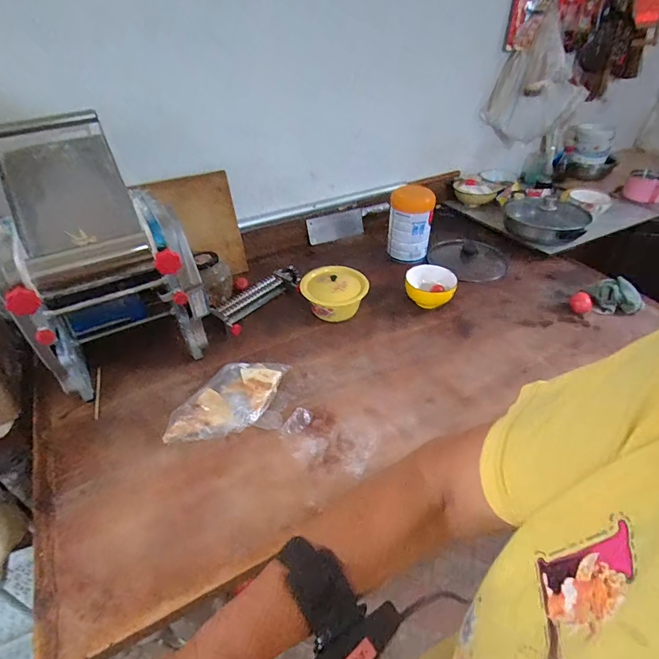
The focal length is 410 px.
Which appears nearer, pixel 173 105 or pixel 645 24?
pixel 173 105

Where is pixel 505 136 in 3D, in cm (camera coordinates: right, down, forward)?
(61.3, -67.1, 143.8)

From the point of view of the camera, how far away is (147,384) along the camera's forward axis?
3.039 ft

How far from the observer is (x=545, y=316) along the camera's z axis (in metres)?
1.073

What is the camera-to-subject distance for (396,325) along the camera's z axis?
108.0cm

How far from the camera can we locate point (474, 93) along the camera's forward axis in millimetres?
1219

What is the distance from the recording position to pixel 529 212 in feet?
4.337

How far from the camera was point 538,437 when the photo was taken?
266 mm

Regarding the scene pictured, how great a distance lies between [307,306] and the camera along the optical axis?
111.3cm

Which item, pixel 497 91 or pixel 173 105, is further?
pixel 497 91

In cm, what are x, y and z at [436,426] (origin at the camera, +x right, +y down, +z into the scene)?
(21.8, 19.7, 83.9)

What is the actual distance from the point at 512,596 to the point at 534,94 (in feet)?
4.771

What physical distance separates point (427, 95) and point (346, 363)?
824 millimetres

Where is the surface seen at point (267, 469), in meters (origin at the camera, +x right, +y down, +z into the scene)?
(-0.115, 0.262, 0.776)

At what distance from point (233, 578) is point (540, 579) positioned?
0.534m

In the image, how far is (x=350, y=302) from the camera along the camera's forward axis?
0.999m

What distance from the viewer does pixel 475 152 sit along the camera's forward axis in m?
1.494

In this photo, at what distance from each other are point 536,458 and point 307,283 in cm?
80.4

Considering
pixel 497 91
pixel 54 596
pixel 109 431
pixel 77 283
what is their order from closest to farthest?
pixel 54 596
pixel 77 283
pixel 109 431
pixel 497 91

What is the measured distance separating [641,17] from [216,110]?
4.483 ft

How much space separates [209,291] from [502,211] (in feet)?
3.167

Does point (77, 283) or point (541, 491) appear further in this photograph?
point (77, 283)

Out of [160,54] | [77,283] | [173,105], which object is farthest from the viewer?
[173,105]
